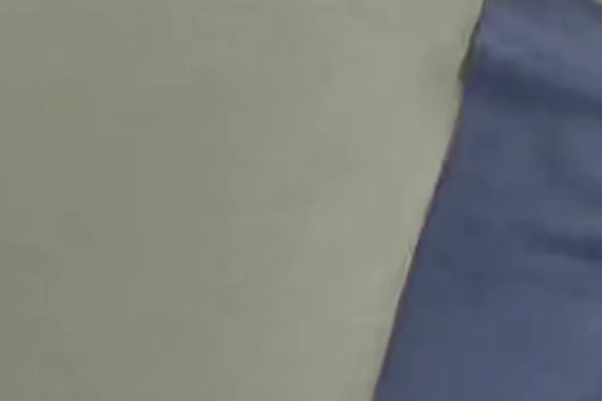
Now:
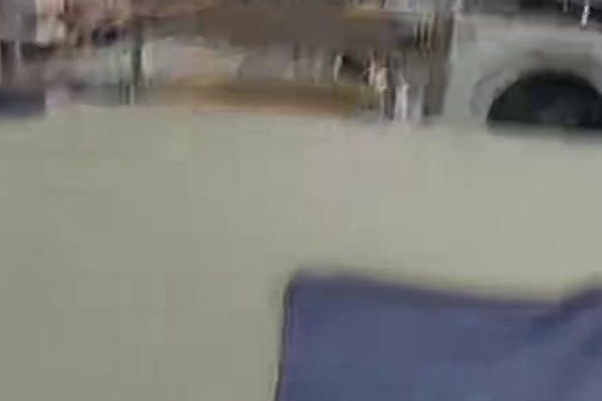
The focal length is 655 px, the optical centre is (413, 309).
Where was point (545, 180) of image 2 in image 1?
out of view
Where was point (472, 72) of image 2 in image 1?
out of view
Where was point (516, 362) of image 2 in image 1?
out of view
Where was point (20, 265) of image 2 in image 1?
out of view
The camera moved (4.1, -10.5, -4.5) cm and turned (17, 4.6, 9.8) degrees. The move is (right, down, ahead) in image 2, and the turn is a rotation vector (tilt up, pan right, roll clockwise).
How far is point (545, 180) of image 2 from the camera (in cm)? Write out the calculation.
Same point in image 1: out of view, so can't triangulate
Estimated depth ≈ 90.9 cm
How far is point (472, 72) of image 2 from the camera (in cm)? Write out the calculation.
Same point in image 1: out of view, so can't triangulate
Estimated depth ≈ 157.4 cm
